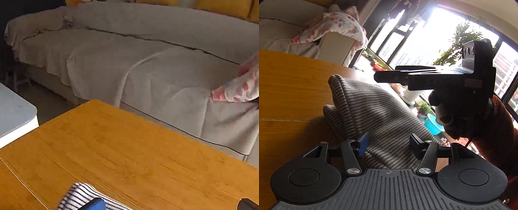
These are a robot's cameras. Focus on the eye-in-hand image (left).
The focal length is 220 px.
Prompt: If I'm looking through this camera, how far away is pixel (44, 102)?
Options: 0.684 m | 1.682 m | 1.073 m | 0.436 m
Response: 1.682 m

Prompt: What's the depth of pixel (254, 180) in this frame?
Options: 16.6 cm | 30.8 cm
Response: 30.8 cm

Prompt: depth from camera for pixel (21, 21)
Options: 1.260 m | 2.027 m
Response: 2.027 m

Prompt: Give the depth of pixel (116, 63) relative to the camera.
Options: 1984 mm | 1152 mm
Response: 1152 mm

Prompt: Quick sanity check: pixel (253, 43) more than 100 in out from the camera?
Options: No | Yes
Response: No

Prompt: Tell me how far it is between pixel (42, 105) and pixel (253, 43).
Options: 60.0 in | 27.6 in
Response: 60.0 in

